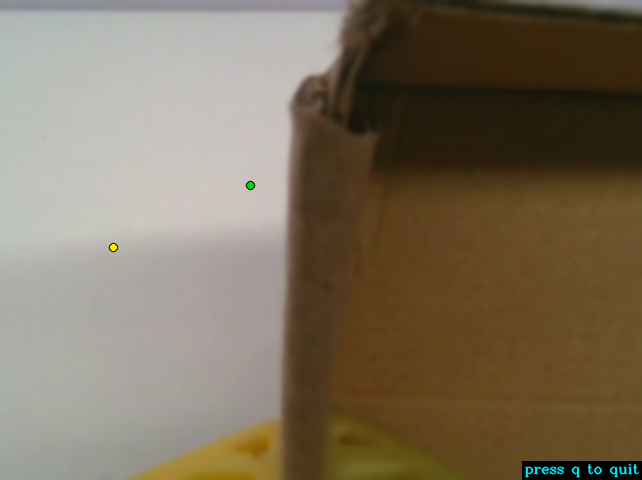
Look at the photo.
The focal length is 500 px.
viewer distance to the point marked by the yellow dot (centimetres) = 23.4
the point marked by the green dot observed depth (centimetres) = 27.8
